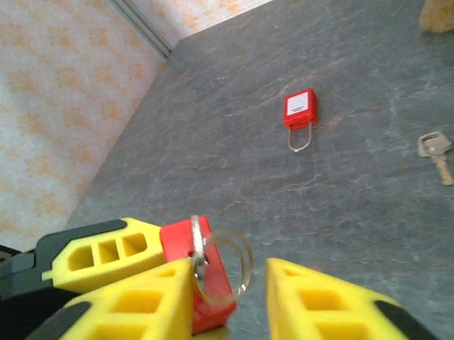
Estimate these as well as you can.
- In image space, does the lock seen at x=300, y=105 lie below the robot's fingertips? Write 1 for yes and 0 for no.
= 0
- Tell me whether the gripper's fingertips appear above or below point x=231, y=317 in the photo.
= above
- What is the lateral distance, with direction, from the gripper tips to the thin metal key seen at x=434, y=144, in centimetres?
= right by 17.9
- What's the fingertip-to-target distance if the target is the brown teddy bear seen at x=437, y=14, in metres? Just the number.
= 0.344
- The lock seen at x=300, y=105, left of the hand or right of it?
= right
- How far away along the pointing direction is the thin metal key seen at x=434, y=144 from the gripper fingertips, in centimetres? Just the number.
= 15.7
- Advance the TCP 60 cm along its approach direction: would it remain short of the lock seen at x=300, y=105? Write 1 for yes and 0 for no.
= 0
